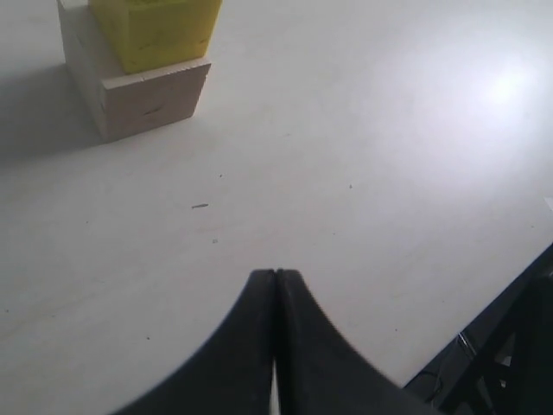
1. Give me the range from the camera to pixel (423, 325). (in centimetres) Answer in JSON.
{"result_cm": 39.3}
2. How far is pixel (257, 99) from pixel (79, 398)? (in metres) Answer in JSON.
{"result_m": 0.285}
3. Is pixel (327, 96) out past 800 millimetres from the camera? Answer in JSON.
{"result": false}
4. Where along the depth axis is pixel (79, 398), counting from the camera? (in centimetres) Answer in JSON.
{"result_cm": 28.3}
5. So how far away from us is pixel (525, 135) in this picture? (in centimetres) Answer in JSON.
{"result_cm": 54.2}
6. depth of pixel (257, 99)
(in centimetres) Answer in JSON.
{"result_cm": 41.8}
